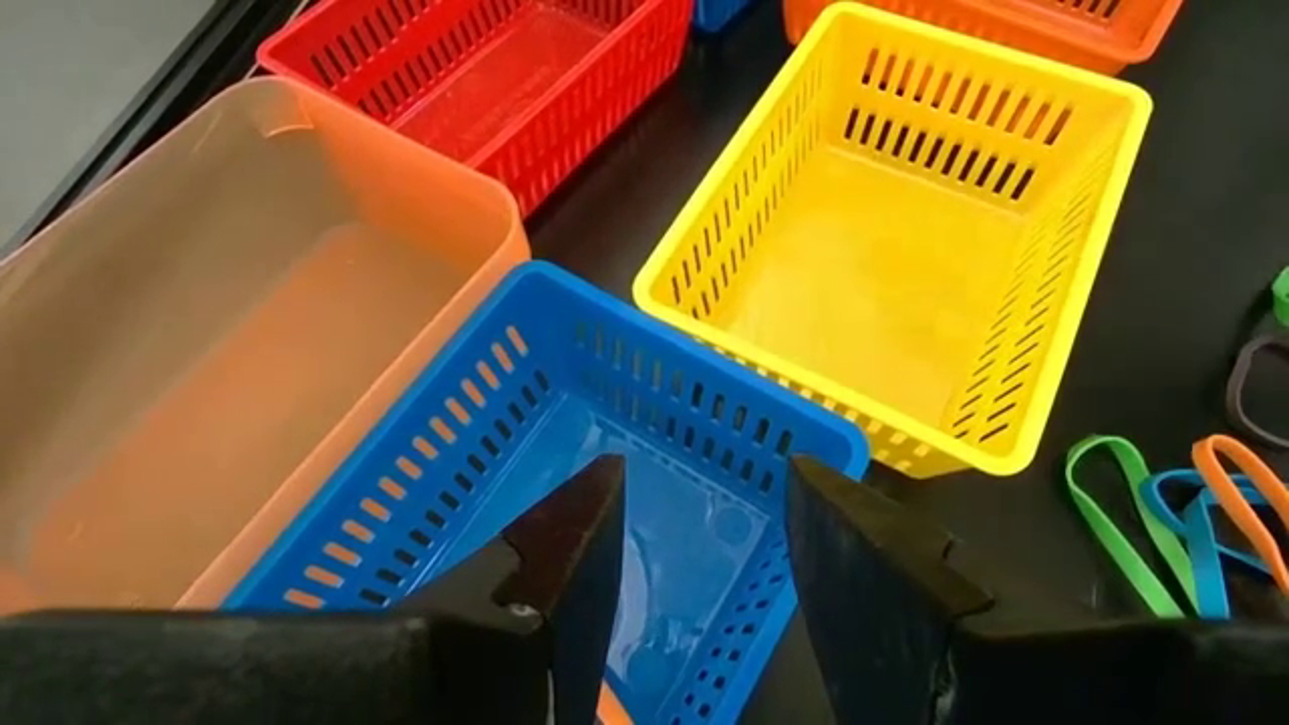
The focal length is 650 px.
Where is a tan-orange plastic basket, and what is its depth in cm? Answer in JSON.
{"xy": [234, 301], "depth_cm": 25.2}
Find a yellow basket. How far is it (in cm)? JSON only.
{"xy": [875, 260], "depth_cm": 25.1}
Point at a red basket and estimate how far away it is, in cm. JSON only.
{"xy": [504, 79], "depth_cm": 30.9}
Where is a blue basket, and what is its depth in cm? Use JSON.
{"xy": [566, 381], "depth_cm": 22.8}
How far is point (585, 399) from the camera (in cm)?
22.9
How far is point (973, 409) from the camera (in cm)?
20.3
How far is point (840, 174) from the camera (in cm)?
27.1
